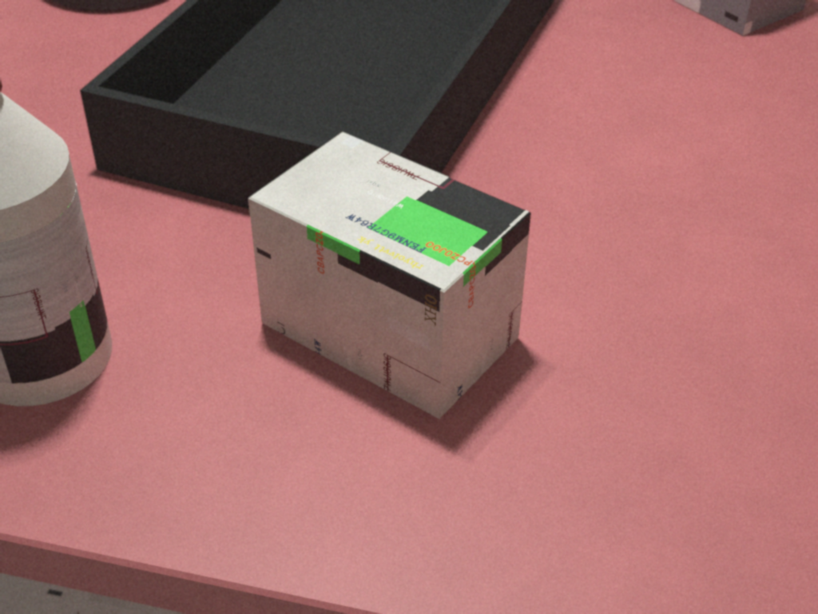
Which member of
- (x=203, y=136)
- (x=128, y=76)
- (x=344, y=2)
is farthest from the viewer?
(x=344, y=2)

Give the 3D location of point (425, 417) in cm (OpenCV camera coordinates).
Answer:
(0.8, 5.1, 52.4)

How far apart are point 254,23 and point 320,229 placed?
0.34m

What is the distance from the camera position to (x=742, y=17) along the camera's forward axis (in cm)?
79.0

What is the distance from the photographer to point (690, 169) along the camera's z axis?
26.58 inches

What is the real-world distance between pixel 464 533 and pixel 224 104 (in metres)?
0.36

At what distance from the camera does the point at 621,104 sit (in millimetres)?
729

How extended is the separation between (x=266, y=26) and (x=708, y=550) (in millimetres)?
496

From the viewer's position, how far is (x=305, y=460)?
0.50 meters

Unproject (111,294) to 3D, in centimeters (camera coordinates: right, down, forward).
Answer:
(-15.4, -0.6, 58.6)

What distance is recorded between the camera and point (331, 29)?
31.26 inches

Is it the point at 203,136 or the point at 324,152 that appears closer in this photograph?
the point at 324,152

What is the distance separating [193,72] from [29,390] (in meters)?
0.29

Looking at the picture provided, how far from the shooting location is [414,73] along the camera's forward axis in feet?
2.46

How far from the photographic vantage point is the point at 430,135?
63.0cm

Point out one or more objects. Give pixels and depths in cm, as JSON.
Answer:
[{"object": "box", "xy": [390, 269], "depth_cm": 48.4}]

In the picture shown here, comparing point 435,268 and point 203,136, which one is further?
point 203,136

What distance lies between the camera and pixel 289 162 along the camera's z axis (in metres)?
0.61
